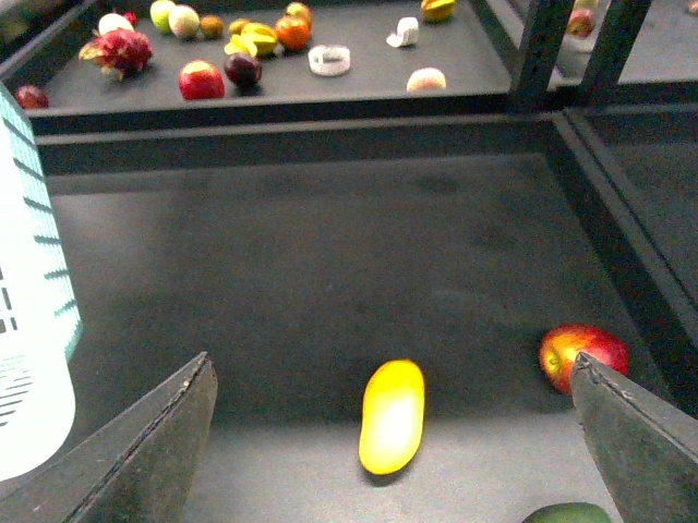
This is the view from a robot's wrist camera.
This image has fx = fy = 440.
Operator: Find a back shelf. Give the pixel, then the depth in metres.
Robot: <360, 82>, 0.957 meters
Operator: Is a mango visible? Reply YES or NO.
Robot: YES
